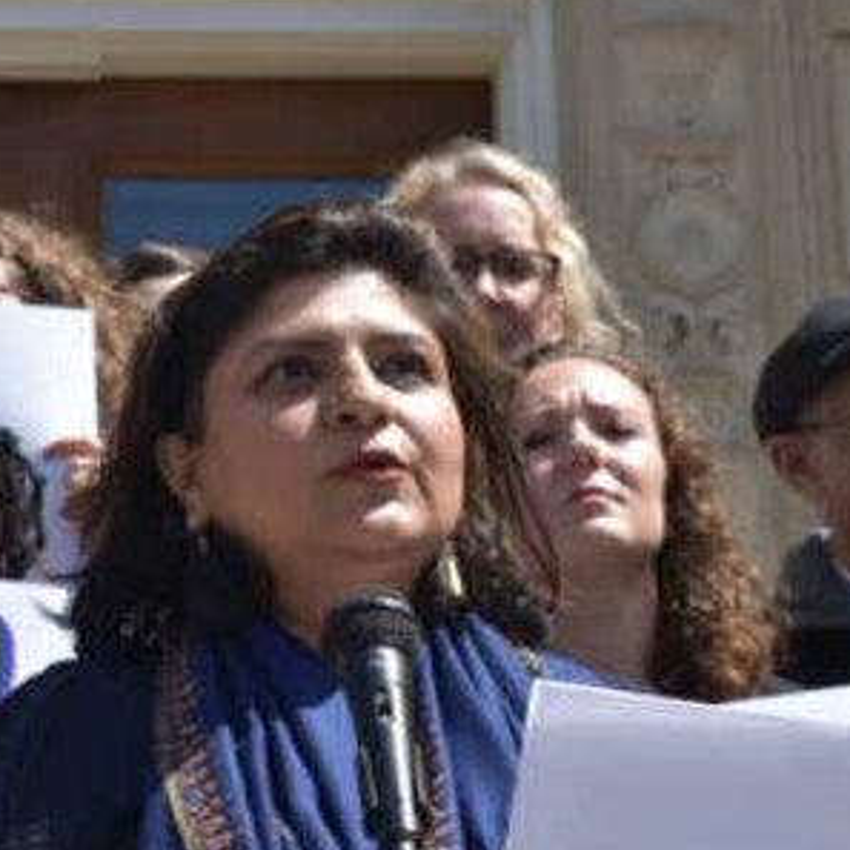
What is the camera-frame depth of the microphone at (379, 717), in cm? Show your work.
Edges: (362, 595), (422, 837)
Physical span parallel to the image plane ≈ 18.7 cm
Apparent span = sqrt((422 - 362)^2 + (837 - 595)^2) = 249 px
Focal length ≈ 4160 px
Depth = focal length * physical span / apparent span = 4160 * 18.7 / 249 = 312.4 cm
